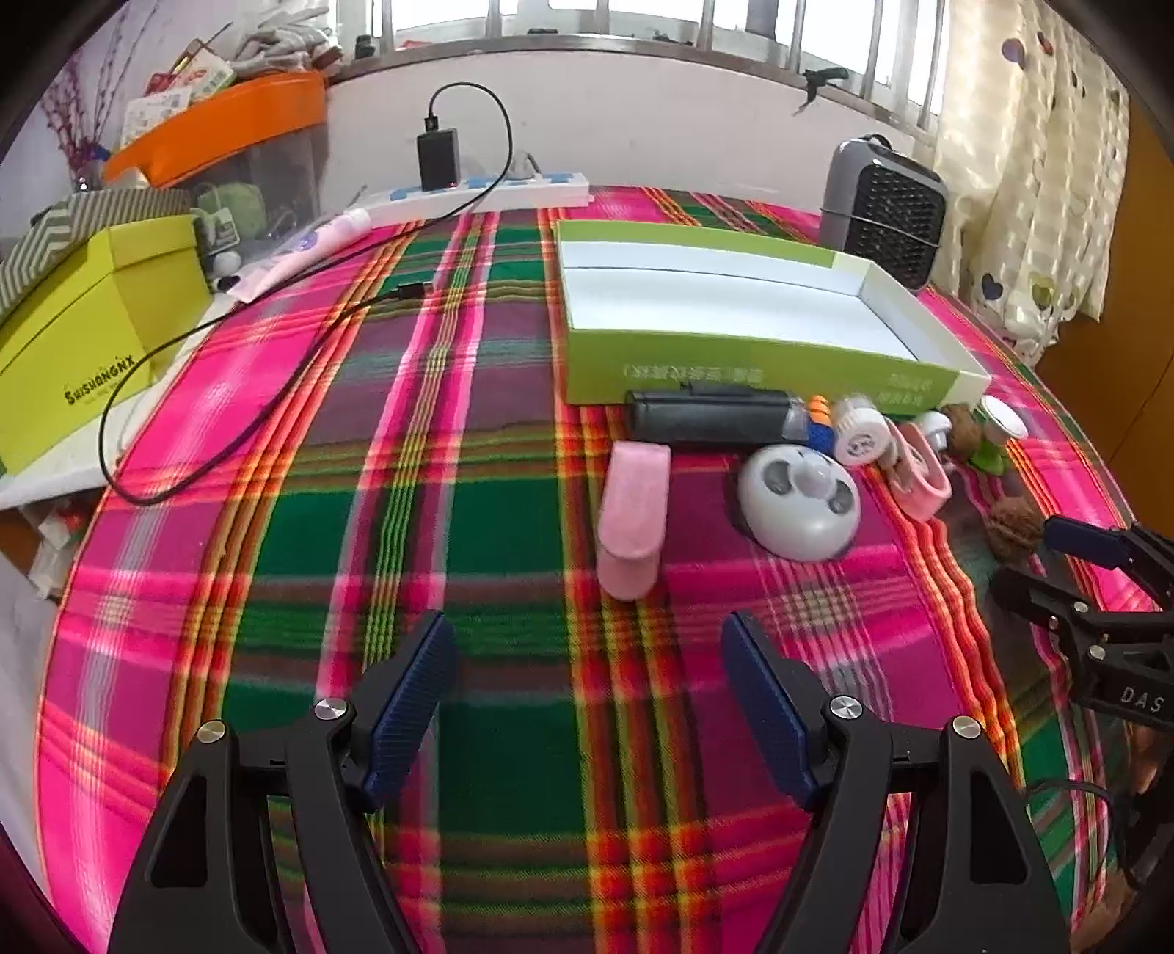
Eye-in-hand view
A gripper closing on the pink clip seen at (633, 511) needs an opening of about 0.018 m.
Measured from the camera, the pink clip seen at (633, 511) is 0.121 m away.
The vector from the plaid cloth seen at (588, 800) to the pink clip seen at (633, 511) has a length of 0.077 m.
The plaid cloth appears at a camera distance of 0.094 m.
